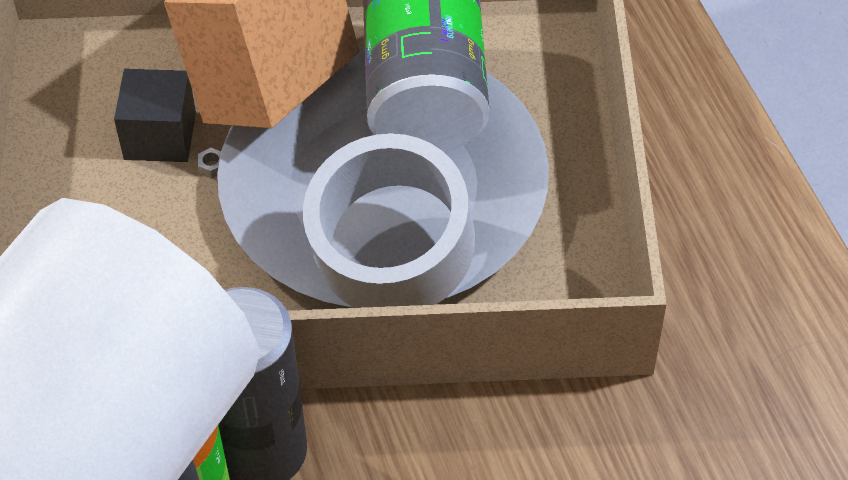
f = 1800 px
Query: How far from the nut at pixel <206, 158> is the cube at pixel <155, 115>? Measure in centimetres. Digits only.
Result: 4.6
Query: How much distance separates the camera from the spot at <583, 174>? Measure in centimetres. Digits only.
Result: 112.8
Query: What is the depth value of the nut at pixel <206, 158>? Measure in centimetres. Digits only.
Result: 113.3
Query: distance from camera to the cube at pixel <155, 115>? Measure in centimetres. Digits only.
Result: 110.6
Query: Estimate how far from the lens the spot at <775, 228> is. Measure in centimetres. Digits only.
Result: 110.7
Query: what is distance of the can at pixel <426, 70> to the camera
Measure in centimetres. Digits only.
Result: 105.7
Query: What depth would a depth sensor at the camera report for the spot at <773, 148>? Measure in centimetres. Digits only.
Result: 114.3
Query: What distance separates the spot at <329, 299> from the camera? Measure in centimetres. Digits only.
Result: 105.3
